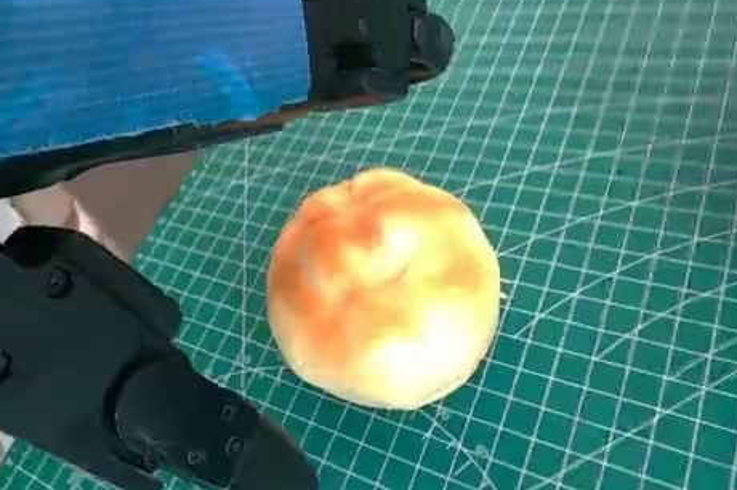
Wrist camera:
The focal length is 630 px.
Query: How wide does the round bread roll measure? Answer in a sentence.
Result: I'd put it at 2.9 in.
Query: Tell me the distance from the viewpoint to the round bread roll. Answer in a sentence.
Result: The round bread roll sits about 7.1 in away.
